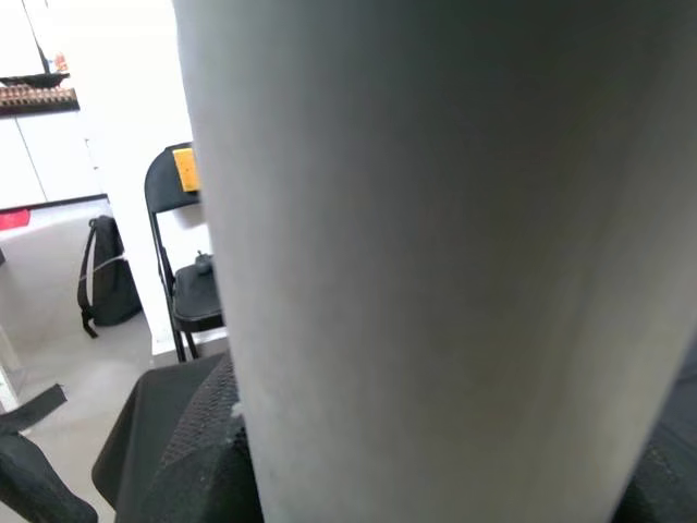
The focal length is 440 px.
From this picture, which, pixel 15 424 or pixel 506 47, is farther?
pixel 15 424

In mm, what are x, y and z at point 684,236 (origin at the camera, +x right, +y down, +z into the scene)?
(35, -2, 46)

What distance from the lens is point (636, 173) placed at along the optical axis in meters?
0.04

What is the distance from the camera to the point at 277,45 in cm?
4.3

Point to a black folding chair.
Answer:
(197, 298)

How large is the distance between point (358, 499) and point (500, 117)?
0.171 feet

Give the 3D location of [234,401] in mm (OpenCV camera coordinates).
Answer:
(-18, 23, 70)

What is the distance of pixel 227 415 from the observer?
0.225 ft

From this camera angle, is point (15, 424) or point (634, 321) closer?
point (634, 321)

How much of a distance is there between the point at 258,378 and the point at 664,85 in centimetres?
5.6

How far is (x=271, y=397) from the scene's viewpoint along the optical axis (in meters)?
0.06

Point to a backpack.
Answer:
[104, 288]

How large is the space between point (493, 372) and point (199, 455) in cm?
4.4

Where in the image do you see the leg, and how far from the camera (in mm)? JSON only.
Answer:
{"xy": [435, 250], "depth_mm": 45}

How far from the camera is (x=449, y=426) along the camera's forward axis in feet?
0.17

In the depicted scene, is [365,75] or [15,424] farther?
[15,424]

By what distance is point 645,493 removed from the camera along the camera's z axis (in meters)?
0.06

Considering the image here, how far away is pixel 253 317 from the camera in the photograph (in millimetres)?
57

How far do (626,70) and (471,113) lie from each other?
0.046ft

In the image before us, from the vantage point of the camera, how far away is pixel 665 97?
0.131 ft
